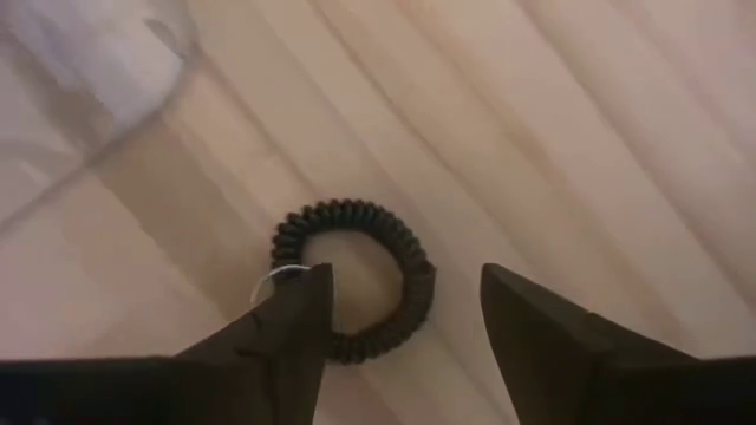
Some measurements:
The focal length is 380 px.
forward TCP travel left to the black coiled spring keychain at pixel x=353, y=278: 2 cm
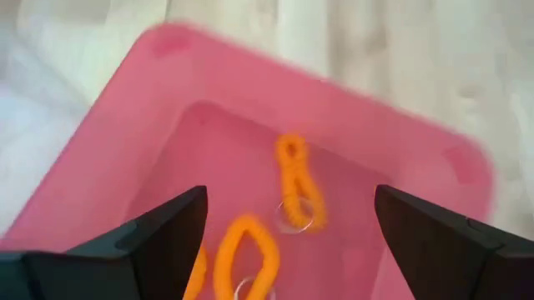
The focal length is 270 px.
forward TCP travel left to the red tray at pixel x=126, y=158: 8 cm
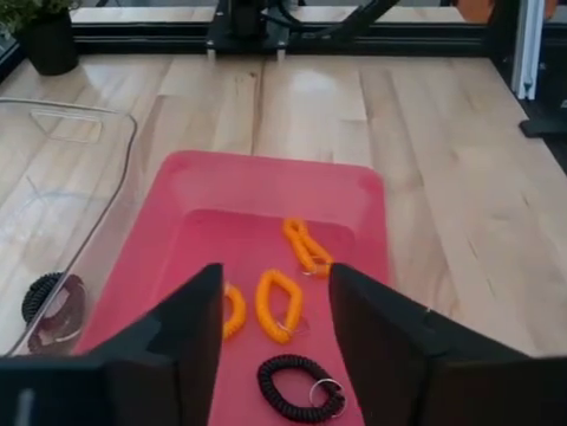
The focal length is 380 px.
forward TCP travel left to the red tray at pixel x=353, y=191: 25 cm
